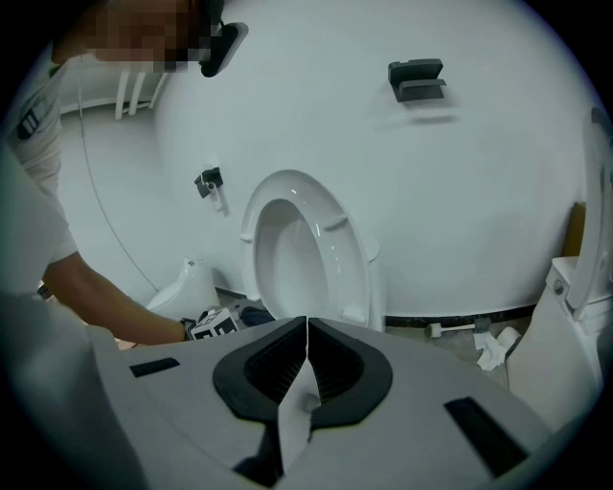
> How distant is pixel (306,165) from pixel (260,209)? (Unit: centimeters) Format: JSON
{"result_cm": 32.3}
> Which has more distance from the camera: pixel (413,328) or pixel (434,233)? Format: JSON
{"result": "pixel (413,328)"}
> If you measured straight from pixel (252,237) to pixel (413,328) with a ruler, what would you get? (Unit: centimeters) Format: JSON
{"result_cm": 88.7}
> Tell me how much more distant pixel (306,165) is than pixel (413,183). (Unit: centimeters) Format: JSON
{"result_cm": 12.9}
